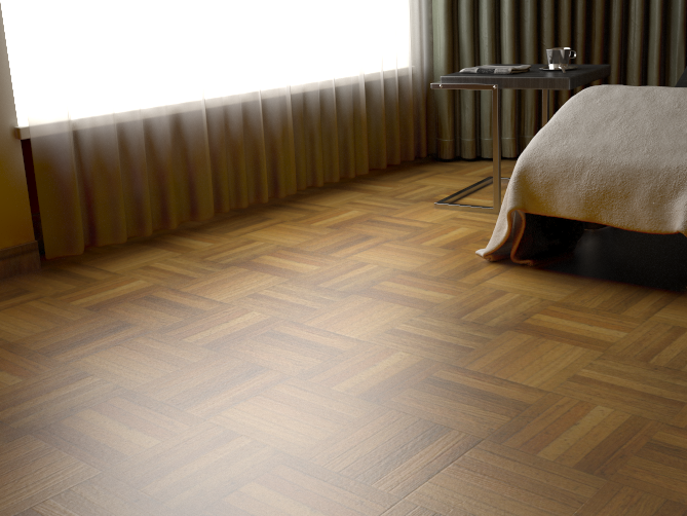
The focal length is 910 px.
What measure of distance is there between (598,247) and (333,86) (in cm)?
144

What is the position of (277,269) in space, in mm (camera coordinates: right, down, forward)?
(-210, 37, 2916)

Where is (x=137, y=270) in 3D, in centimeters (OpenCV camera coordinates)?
(-67, 4, 299)

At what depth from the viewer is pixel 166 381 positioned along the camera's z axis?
2124 millimetres

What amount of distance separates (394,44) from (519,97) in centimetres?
71

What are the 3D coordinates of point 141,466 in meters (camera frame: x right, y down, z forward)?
(-0.39, 0.40, 1.76)

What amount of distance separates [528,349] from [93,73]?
173 cm

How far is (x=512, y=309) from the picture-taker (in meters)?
2.45

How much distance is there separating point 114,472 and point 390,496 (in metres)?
0.53

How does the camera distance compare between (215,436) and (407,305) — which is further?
(407,305)

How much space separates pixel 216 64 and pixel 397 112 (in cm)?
112

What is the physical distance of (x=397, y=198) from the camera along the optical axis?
379cm

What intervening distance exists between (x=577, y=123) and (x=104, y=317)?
151 cm

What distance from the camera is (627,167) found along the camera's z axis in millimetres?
2506

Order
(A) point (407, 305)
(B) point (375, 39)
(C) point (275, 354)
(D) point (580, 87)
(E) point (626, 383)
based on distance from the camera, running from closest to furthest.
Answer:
(E) point (626, 383) < (C) point (275, 354) < (A) point (407, 305) < (B) point (375, 39) < (D) point (580, 87)

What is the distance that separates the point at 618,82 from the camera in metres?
4.49

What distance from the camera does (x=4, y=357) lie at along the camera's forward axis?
2325mm

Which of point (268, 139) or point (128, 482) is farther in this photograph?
point (268, 139)

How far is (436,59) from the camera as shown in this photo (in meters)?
4.38

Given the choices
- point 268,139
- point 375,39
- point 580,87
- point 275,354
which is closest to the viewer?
point 275,354

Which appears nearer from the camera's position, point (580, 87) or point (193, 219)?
point (193, 219)

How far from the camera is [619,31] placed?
4.40 m

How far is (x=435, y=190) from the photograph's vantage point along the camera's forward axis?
390 cm
